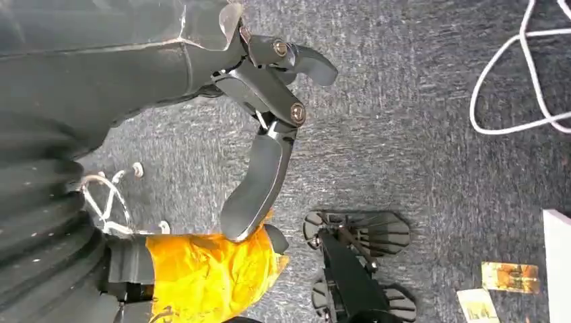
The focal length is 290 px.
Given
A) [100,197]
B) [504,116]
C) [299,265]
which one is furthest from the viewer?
[100,197]

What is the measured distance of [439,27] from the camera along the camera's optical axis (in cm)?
53.9

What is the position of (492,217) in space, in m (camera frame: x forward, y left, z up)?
(0.545, -0.380, -0.097)

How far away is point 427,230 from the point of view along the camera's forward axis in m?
0.60

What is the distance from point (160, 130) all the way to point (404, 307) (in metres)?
0.79

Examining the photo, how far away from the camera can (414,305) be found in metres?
0.64

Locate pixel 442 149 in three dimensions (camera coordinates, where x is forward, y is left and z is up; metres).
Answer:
(0.564, -0.294, 0.034)

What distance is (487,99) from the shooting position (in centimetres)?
52.3

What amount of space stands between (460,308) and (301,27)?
69.1 cm

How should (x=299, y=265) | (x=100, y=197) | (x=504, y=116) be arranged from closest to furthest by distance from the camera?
(x=504, y=116) → (x=299, y=265) → (x=100, y=197)

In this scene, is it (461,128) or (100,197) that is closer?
(461,128)

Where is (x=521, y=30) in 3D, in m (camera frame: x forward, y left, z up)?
(0.489, -0.391, 0.231)

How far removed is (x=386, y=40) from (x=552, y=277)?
0.54m

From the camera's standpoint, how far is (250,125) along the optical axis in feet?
2.42

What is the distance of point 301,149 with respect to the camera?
68.7 cm

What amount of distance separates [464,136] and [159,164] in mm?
801

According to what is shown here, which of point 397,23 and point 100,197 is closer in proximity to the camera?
point 397,23

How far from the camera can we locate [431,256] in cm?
60.4

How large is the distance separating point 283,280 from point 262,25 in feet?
2.12

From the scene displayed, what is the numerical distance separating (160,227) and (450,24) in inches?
36.69

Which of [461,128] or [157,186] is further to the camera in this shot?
[157,186]

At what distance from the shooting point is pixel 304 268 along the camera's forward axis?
29.10 inches

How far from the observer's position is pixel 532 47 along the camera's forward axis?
48.6cm
